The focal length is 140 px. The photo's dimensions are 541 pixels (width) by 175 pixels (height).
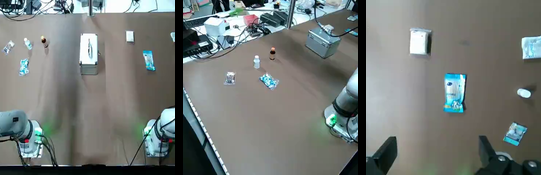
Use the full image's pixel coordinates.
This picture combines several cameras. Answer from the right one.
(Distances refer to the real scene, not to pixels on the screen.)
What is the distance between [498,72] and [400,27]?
18.89 inches

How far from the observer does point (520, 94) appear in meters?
0.619

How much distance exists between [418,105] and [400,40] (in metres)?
0.306

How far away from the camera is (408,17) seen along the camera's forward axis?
60.6 centimetres

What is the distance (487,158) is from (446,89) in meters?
0.535

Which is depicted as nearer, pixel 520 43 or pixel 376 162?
pixel 376 162

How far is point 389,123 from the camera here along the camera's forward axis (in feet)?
2.209

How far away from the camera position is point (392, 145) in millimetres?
124

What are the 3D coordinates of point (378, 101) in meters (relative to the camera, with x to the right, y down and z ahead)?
(-0.361, 0.066, 0.659)

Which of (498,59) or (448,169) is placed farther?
(448,169)

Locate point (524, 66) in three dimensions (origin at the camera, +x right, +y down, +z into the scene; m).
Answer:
(0.310, -0.090, 0.629)

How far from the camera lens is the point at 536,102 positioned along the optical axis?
64.9 cm

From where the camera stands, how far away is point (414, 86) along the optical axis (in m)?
0.648

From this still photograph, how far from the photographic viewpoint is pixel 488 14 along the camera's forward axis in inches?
23.64

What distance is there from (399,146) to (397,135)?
60 mm

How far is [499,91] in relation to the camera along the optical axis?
0.645m

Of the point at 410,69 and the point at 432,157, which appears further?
the point at 432,157
